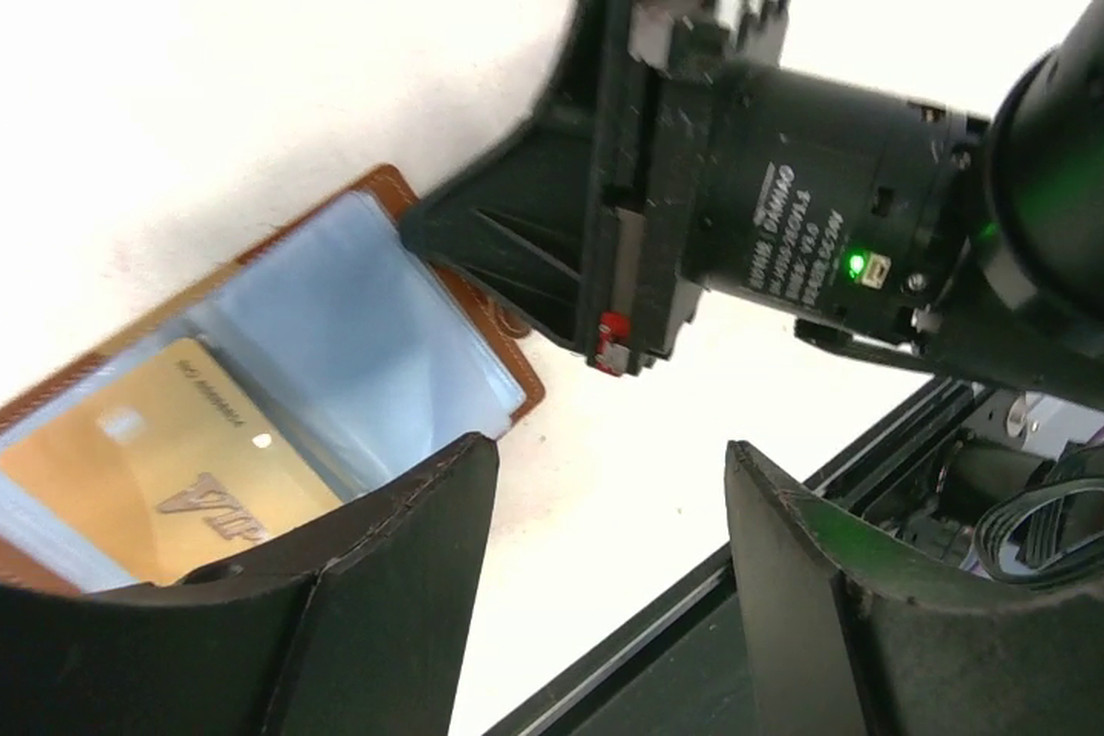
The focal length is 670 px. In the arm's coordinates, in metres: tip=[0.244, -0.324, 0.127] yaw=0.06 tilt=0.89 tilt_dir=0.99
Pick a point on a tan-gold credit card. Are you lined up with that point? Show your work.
Tan-gold credit card: pixel (161, 466)
Spot straight below the gripper: (439, 371)
Error right in the image ≈ -0.084 m
Error up in the image ≈ -0.018 m
Image right, in the arm's axes = (cos(yaw), sin(yaw)) = (cos(0.06), sin(0.06)) = (0.998, 0.060)
Image up, in the arm's axes = (-sin(yaw), cos(yaw)) = (-0.060, 0.998)
Move = error right × image right + error up × image up = -0.084 × (0.998, 0.060) + (-0.018) × (-0.060, 0.998) = (-0.083, -0.023) m
New position = tip + move = (0.244, -0.324) + (-0.083, -0.023) = (0.161, -0.347) m
Distance to move = √((-0.083)² + (-0.023)²) = 0.086 m
Lined up (within 0.02 m)? 0.086 ≥ 0.02, so no
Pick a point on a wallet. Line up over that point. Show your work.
Wallet: pixel (220, 425)
Spot straight below the gripper: (439, 371)
Error right in the image ≈ -0.069 m
Error up in the image ≈ -0.008 m
Image right, in the arm's axes = (cos(yaw), sin(yaw)) = (cos(0.06), sin(0.06)) = (0.998, 0.060)
Image up, in the arm's axes = (-sin(yaw), cos(yaw)) = (-0.060, 0.998)
Move = error right × image right + error up × image up = -0.069 × (0.998, 0.060) + (-0.008) × (-0.060, 0.998) = (-0.068, -0.012) m
New position = tip + move = (0.244, -0.324) + (-0.068, -0.012) = (0.176, -0.336) m
Distance to move = √((-0.068)² + (-0.012)²) = 0.069 m
Lined up before moving (within 0.02 m)? 0.069 ≥ 0.02, so no
